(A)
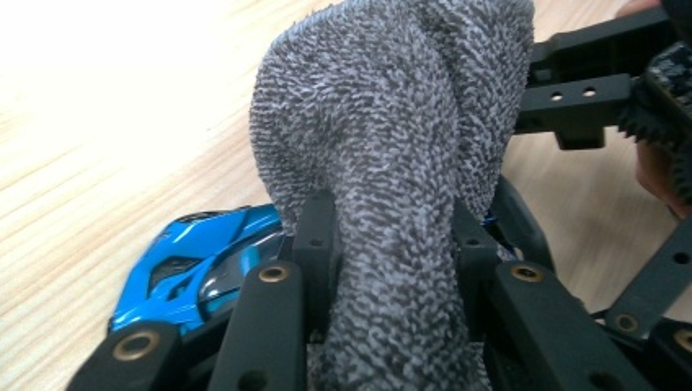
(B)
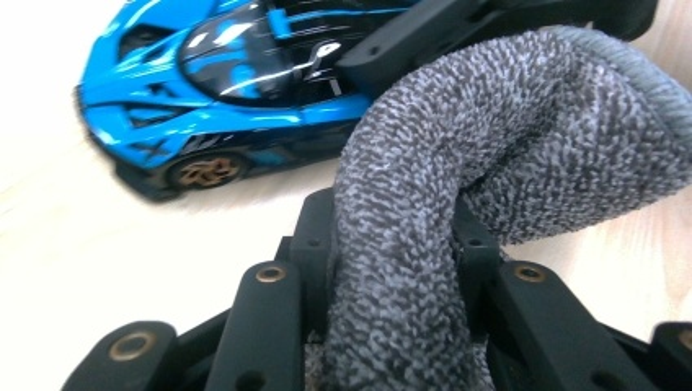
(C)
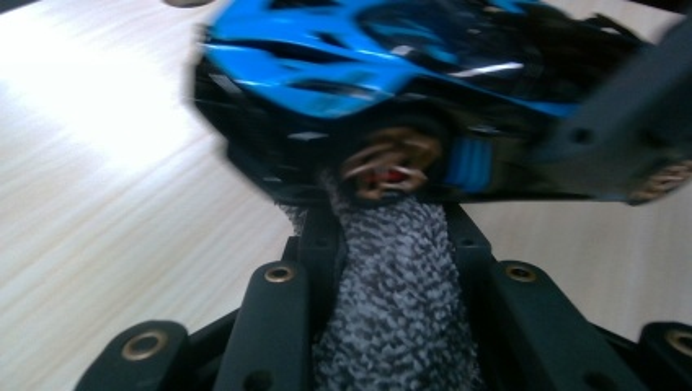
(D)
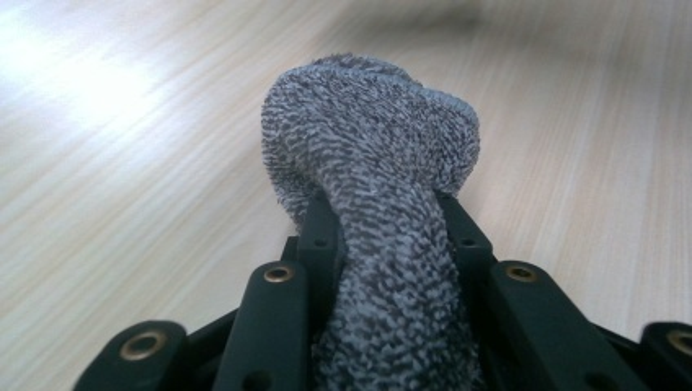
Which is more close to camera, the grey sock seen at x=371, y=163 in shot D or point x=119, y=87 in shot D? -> grey sock seen at x=371, y=163 in shot D
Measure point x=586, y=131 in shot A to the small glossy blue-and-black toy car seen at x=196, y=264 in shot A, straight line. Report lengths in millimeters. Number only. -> 156
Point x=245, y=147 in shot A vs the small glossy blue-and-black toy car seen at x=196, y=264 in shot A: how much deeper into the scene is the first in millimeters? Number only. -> 55
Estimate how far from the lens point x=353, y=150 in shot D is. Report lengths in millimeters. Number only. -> 88
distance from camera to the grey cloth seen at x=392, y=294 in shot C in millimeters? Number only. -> 65
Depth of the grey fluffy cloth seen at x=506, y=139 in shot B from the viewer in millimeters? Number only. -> 81
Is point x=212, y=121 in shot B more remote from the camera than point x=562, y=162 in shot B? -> Yes
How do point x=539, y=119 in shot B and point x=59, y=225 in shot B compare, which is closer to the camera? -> point x=539, y=119 in shot B
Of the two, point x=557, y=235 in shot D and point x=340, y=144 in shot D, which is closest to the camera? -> point x=340, y=144 in shot D
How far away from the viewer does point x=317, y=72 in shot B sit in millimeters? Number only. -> 110
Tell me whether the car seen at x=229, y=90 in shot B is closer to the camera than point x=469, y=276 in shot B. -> No
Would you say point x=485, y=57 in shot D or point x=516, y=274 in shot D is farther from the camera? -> point x=485, y=57 in shot D
